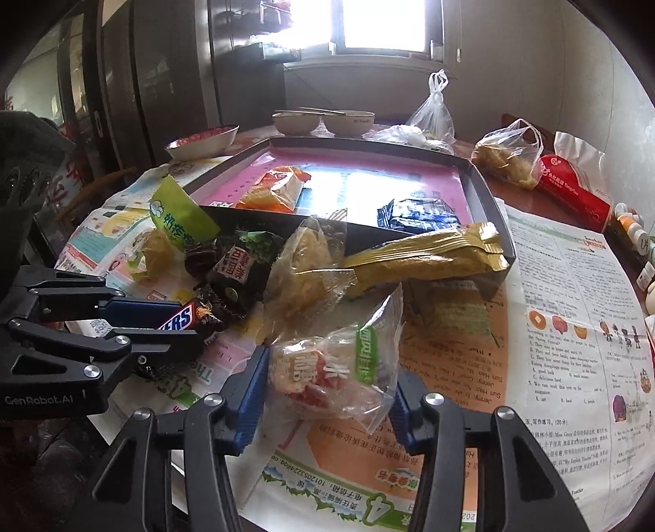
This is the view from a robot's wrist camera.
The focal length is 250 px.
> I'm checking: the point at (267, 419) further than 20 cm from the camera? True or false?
False.
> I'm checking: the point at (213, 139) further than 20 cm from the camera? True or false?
True.
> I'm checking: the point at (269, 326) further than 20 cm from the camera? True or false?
False.
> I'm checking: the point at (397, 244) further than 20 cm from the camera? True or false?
False.
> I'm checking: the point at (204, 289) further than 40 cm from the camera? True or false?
False.
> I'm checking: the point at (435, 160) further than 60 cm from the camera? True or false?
False.
